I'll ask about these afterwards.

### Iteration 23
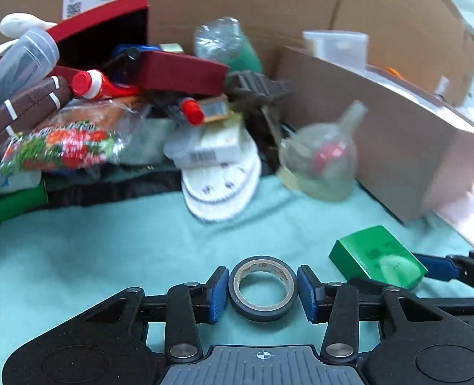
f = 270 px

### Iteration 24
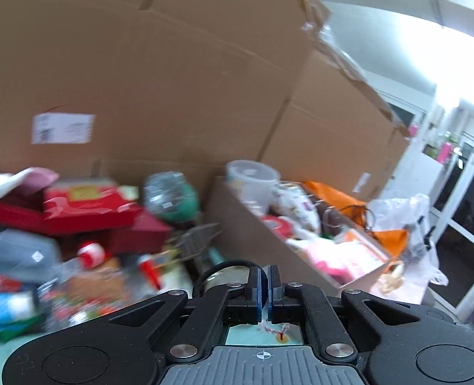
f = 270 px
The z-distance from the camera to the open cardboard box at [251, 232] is 432 mm.
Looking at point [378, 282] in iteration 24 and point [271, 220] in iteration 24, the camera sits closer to point [271, 220] in iteration 24.
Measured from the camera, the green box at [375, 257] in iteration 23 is 173 mm away.

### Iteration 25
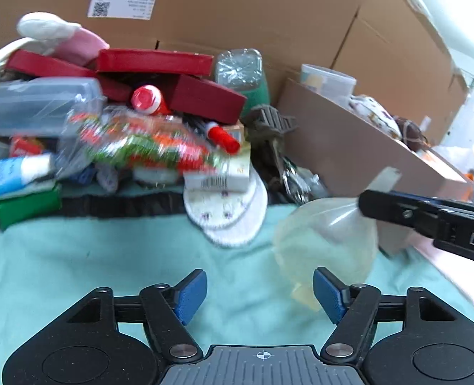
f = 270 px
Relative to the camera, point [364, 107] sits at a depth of 411 mm.
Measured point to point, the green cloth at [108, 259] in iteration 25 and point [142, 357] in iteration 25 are 143 mm apart.
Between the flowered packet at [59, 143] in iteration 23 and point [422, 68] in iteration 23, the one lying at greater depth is point [422, 68] in iteration 23.
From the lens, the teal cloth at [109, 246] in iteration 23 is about 178 mm away.
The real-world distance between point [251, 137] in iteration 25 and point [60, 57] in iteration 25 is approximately 235 mm.
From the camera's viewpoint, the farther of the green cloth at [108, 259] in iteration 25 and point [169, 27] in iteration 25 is point [169, 27] in iteration 25.
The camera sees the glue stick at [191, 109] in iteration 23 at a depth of 211 mm.
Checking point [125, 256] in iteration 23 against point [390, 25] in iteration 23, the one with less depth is point [125, 256] in iteration 23.
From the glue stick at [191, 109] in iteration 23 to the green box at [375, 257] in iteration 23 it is 186 mm.
